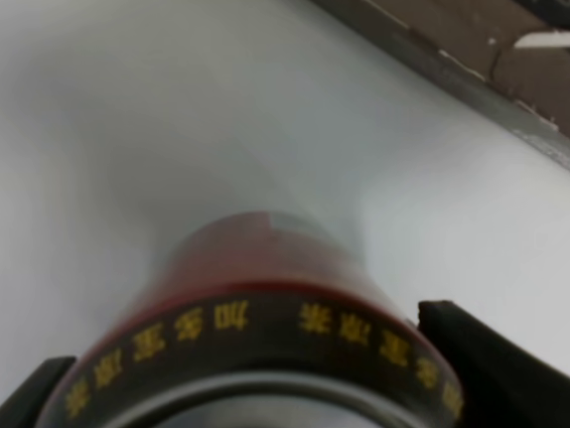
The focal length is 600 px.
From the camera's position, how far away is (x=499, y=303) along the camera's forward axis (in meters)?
0.183

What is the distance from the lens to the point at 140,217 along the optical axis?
17.5 cm

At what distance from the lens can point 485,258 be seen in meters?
0.181

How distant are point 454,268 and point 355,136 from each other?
1.96 inches

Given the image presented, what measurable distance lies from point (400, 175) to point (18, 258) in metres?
0.112

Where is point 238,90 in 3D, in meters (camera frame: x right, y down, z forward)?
(-0.013, -0.035, 0.172)

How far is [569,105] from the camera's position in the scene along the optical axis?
0.428 ft

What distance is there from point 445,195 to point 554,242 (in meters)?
0.037

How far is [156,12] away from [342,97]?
56mm

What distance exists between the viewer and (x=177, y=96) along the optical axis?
171 mm

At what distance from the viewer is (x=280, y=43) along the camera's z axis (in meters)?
0.171

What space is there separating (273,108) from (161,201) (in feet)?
0.136

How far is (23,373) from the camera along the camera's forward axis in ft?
0.584

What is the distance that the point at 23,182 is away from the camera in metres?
0.172

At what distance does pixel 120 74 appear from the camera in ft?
0.557

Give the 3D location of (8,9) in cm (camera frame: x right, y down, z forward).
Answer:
(-7.5, -5.5, 16.7)

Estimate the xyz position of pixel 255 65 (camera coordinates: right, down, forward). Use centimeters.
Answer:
(-0.8, -4.2, 17.1)

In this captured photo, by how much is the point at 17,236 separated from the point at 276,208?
0.241 ft
